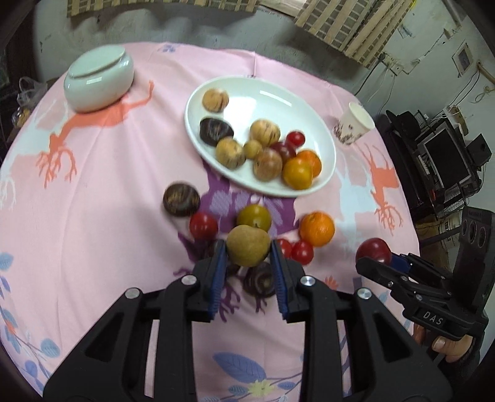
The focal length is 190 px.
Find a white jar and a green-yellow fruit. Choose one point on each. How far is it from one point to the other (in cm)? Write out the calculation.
White jar: pixel (110, 62), depth: about 17.6 cm
Green-yellow fruit: pixel (248, 245), depth: about 10.9 cm
Offset in the image plane: about 31.3 cm
Depth offset = 17.6 - 10.9 = 6.7 cm
Straight-line distance = sqrt(offset in the image plane^2 + depth offset^2) = sqrt(31.3^2 + 6.7^2) = 32.0 cm
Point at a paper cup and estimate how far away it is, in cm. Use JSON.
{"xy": [356, 121], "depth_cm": 30.3}
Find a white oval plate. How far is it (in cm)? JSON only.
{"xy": [255, 98], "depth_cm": 32.9}
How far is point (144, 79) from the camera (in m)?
0.26
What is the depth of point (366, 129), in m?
0.30
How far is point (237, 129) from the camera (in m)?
0.29
